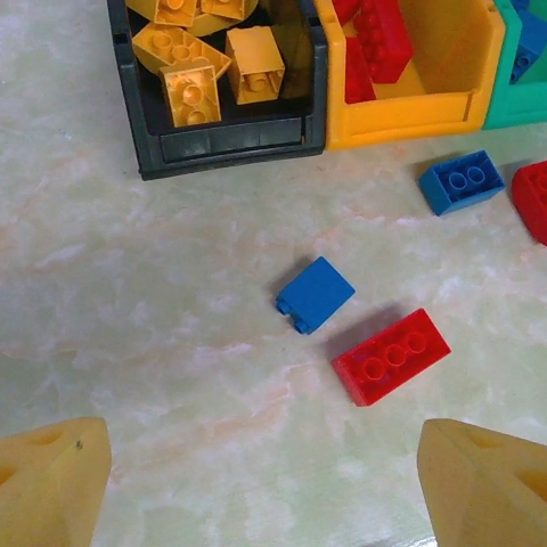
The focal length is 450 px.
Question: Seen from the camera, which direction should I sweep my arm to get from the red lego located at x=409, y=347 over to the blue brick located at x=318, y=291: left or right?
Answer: left

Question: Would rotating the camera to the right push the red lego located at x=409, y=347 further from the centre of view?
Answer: no

